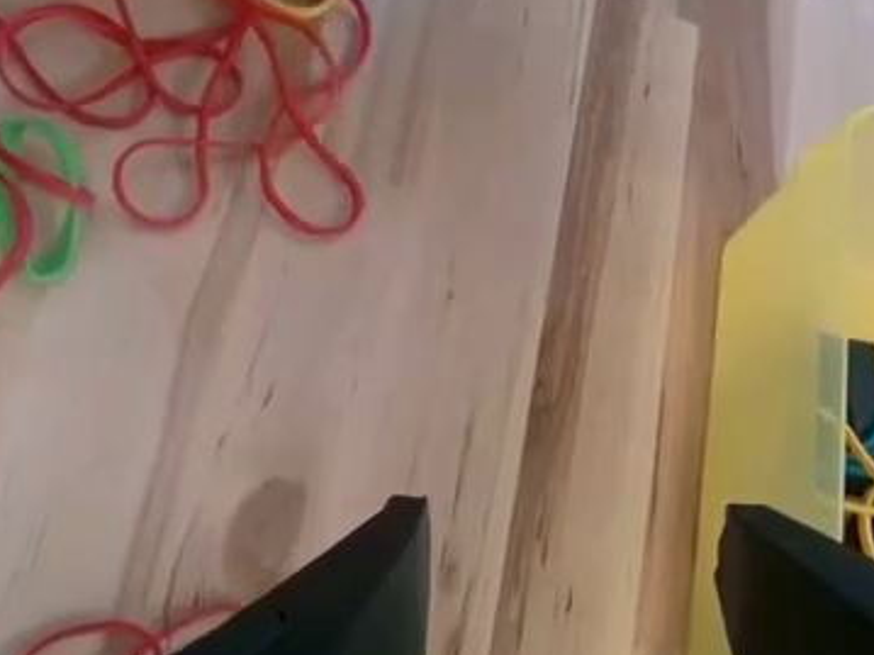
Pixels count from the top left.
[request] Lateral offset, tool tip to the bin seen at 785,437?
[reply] Right by 0.064 m
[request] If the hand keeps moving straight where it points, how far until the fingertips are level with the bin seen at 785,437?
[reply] 0.100 m
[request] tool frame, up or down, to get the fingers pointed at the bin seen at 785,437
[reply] Down
